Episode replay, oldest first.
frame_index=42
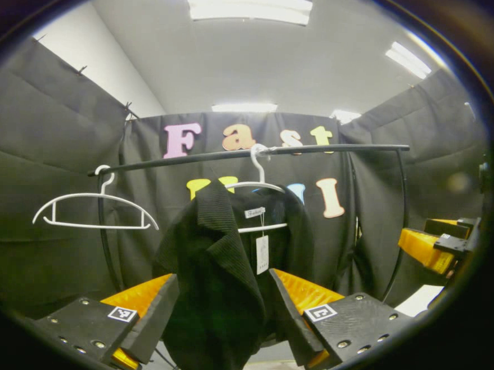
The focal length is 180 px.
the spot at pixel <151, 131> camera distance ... 126.1 cm.
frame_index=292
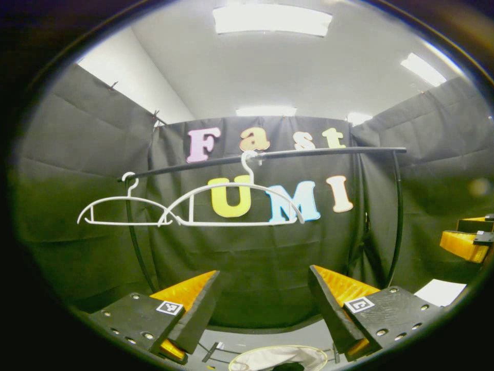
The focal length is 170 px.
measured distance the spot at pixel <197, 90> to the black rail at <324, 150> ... 247.6 cm.
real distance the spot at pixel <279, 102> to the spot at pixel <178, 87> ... 173.1 cm.
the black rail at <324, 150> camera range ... 41.4 cm.
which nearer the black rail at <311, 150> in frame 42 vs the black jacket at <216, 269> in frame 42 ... The black jacket.
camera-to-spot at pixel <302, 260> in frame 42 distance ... 40.6 cm.
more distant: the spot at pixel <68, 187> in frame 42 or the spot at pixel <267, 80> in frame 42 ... The spot at pixel <267, 80> in frame 42.
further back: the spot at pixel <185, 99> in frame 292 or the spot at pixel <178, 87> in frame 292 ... The spot at pixel <185, 99> in frame 292.
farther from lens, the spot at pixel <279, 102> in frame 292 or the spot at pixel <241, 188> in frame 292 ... The spot at pixel <279, 102> in frame 292.
